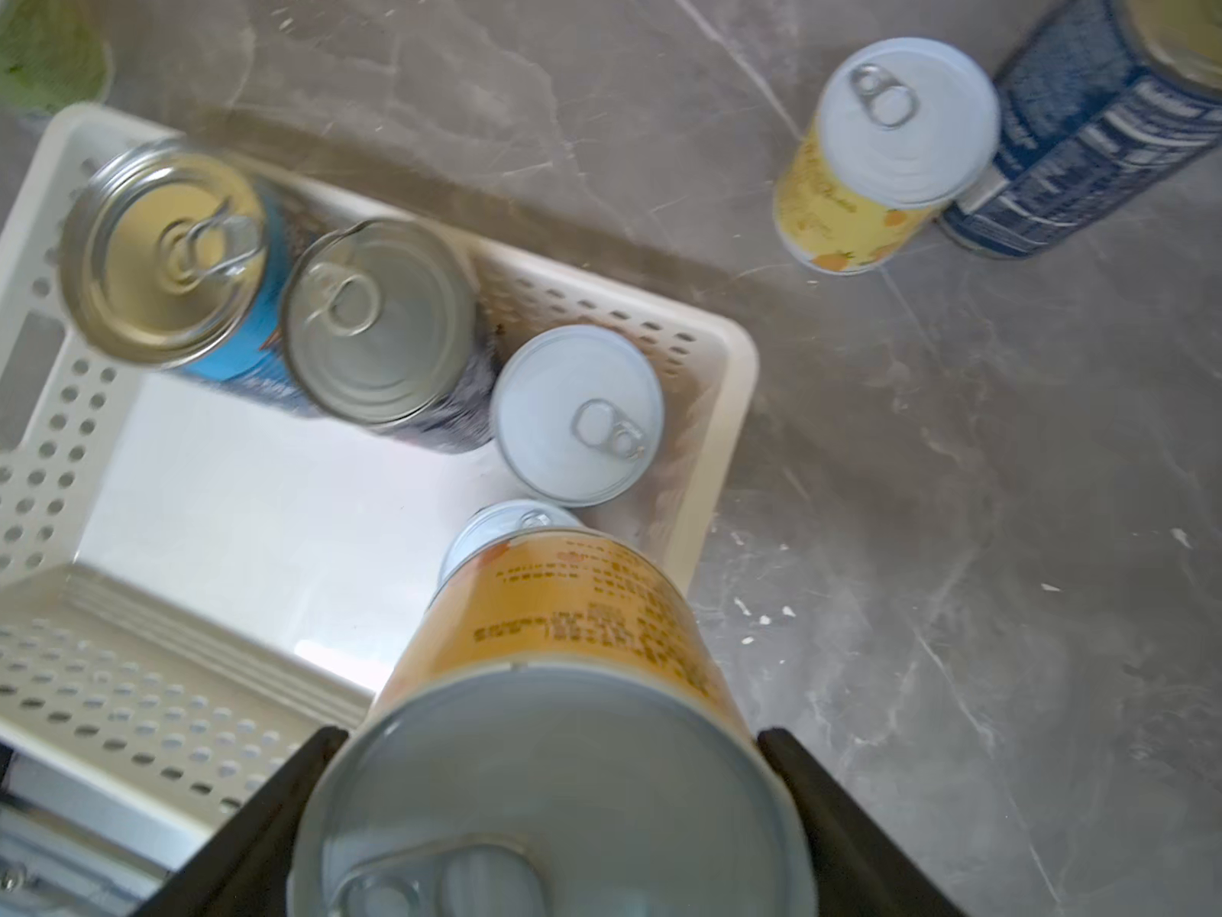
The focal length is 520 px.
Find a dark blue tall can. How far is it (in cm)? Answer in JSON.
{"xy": [1095, 134], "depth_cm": 20.3}
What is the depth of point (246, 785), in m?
0.229
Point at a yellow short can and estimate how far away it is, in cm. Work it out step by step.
Pixel: (881, 151)
Endpoints: (823, 88), (934, 216)
Apparent size = √((934 − 823)² + (216 − 88)²) = 169 px
Real size ≈ 7.3 cm
Depth = focal length × real size / apparent size = 520 × 7.3 / 169 = 22.5 cm
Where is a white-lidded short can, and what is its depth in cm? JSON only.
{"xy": [576, 413], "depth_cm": 23.0}
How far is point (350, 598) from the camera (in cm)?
29.2
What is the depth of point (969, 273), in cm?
28.2
